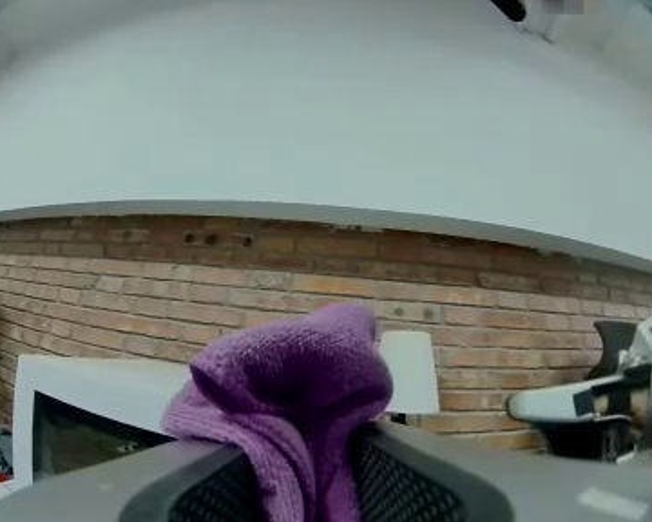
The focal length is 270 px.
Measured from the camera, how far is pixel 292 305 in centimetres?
73.9

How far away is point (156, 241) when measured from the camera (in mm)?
798

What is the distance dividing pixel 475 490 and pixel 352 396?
53 mm

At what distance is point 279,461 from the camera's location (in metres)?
0.08

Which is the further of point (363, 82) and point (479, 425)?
point (363, 82)

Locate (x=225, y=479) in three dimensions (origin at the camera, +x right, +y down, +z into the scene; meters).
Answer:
(-0.030, 0.067, 0.066)

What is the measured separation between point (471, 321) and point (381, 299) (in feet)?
0.90

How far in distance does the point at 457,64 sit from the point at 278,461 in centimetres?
134.3

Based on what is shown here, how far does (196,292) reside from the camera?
0.74 m

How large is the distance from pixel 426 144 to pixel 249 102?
1.880 ft

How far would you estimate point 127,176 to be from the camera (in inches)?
28.47

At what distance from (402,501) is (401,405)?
1.676ft

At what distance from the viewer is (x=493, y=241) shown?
2.704 ft

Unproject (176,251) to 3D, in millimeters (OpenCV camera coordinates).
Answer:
(-466, -38, 788)

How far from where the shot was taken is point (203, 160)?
737 mm

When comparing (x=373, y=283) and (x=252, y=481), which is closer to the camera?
(x=252, y=481)

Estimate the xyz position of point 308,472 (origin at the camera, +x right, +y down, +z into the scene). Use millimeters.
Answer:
(-5, 77, 84)

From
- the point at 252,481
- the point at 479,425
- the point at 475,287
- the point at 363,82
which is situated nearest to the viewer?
the point at 252,481

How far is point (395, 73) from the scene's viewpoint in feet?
2.94

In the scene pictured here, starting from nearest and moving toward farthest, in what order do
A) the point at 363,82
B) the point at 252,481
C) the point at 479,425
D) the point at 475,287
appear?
the point at 252,481, the point at 479,425, the point at 475,287, the point at 363,82

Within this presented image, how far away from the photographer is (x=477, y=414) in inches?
25.38

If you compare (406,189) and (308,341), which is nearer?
(308,341)

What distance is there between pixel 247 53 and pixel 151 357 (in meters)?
1.16
